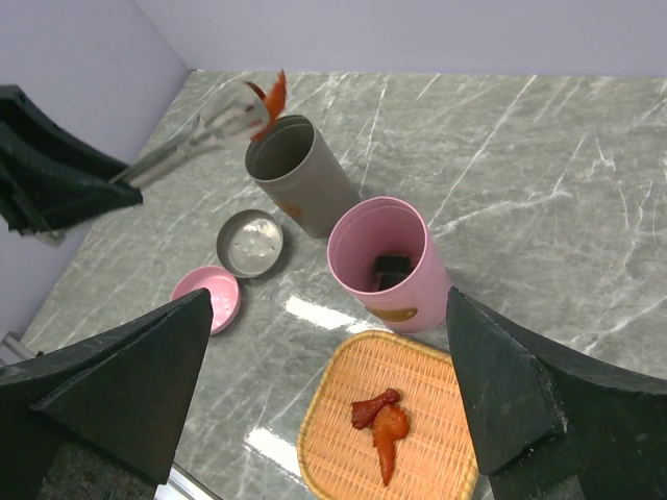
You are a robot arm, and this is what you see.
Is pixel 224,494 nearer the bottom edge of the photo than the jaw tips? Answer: Yes.
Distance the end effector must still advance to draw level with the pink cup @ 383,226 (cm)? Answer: Estimated 23.9 cm.
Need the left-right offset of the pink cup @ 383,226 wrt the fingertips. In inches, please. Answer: That's 2.0 in right.
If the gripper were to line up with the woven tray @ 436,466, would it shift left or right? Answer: Right, I think.
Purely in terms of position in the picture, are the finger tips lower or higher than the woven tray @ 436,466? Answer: In the picture, the finger tips appear higher than the woven tray @ 436,466.
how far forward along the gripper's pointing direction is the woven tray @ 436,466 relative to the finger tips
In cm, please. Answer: Close to 1.7 cm.
